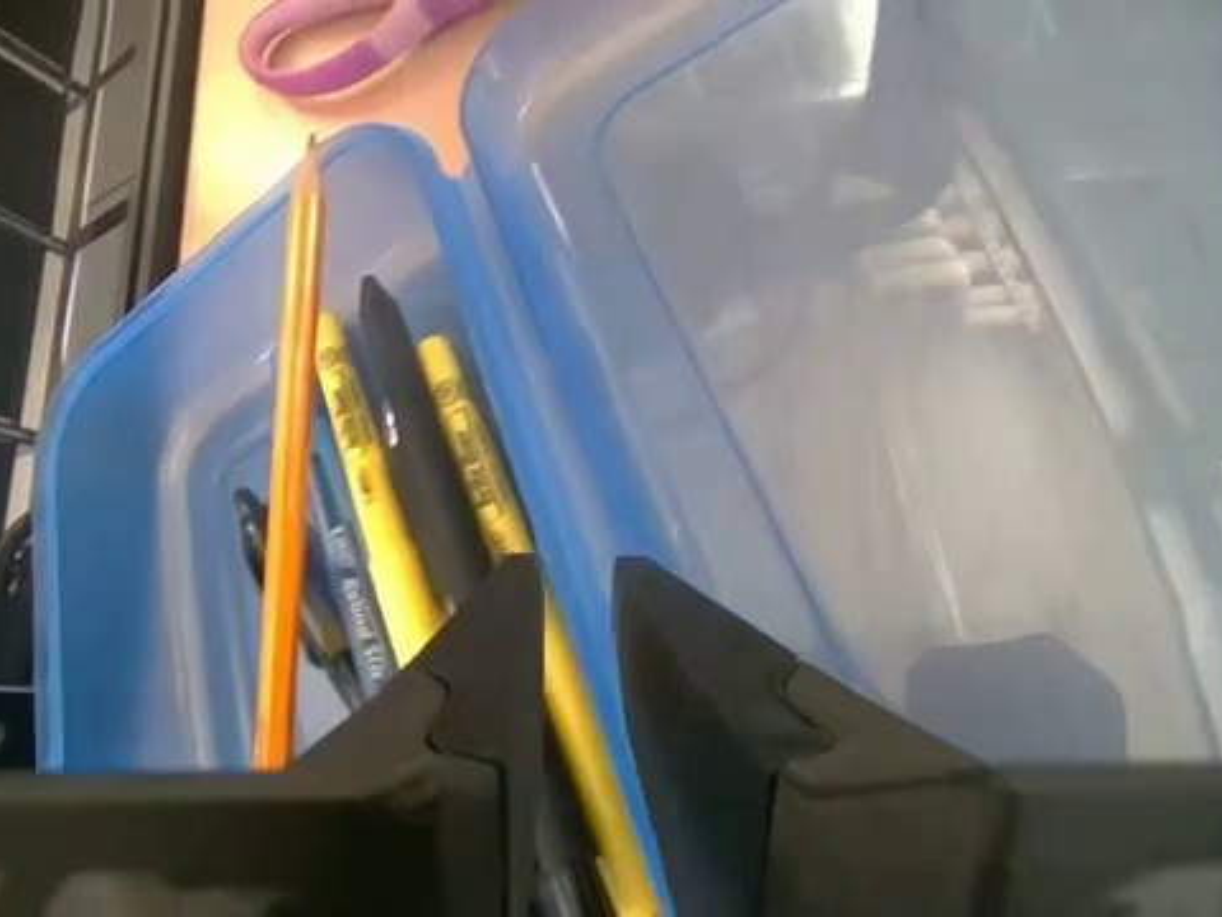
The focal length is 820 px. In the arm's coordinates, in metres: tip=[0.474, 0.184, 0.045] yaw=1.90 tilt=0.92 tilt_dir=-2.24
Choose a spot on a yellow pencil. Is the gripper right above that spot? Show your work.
Yellow pencil: pixel (505, 533)
Going straight down, the gripper lands at: (720, 642)
Error right in the image ≈ -0.038 m
Error up in the image ≈ 0.022 m
Image right, in the arm's axes = (cos(yaw), sin(yaw)) = (cos(1.90), sin(1.90)) = (-0.323, 0.946)
Image up, in the arm's axes = (-sin(yaw), cos(yaw)) = (-0.946, -0.323)
Move = error right × image right + error up × image up = -0.038 × (-0.323, 0.946) + 0.022 × (-0.946, -0.323) = (-0.009, -0.043) m
Target = tip + move = (0.474, 0.184) + (-0.009, -0.043) = (0.465, 0.141) m
Length of the move = √((-0.009)² + (-0.043)²) = 0.044 m
Lined up (within 0.02 m)? 0.044 ≥ 0.02, so no
